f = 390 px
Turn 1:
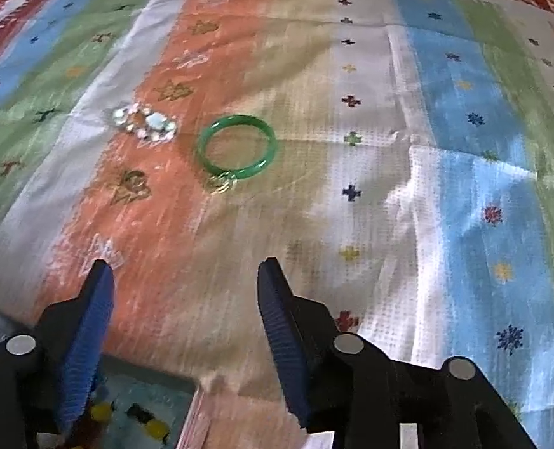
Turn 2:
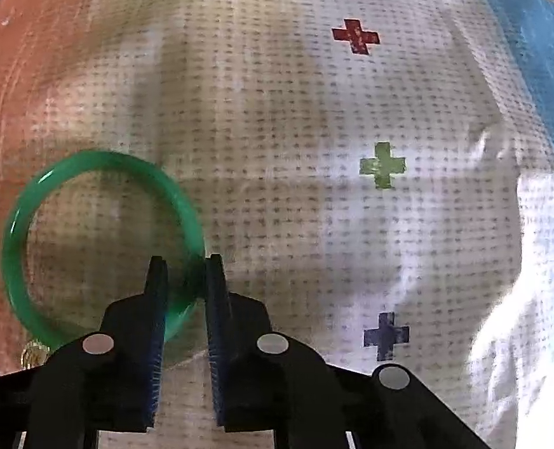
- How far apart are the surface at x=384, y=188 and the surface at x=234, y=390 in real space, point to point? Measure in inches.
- ~3.3 inches
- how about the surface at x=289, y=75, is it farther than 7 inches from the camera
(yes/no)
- no
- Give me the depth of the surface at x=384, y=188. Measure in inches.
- ~5.0 inches
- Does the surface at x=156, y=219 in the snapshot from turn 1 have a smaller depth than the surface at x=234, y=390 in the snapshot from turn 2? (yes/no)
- no
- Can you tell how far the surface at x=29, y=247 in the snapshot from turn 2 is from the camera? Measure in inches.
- ~4.6 inches
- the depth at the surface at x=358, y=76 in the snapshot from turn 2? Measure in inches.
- ~5.4 inches
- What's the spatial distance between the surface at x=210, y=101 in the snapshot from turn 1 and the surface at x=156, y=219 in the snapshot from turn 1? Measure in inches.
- ~5.8 inches
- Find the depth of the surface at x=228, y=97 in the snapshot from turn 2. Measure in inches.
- ~5.2 inches
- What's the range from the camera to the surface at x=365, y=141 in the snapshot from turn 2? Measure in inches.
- ~5.1 inches
